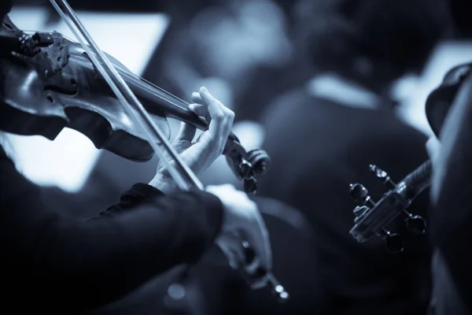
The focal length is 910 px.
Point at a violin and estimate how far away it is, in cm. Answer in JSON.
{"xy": [407, 186], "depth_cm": 118.9}
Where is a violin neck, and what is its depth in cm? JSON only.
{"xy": [161, 101], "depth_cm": 115.6}
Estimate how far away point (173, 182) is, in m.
1.11
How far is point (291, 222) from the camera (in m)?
1.56
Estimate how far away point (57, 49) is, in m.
1.11
